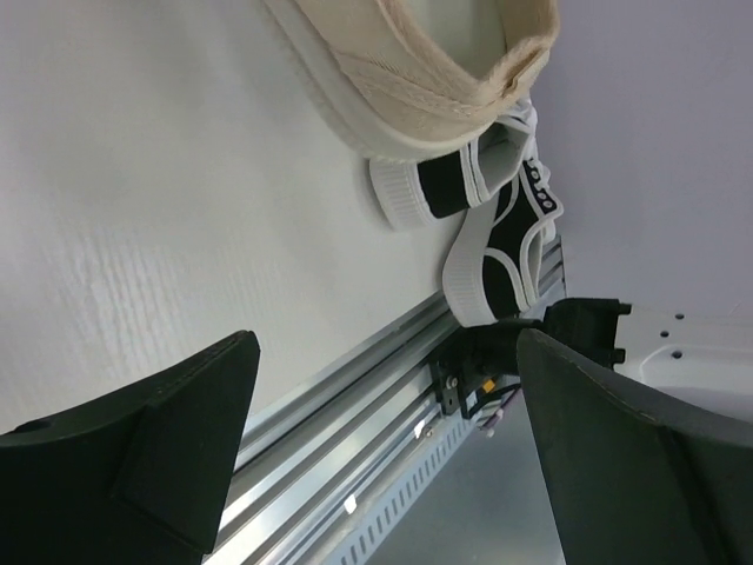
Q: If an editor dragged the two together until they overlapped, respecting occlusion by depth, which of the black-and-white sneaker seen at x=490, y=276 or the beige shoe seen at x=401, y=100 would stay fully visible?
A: the beige shoe
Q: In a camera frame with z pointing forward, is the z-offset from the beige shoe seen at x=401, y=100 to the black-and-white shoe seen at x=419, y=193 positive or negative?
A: positive
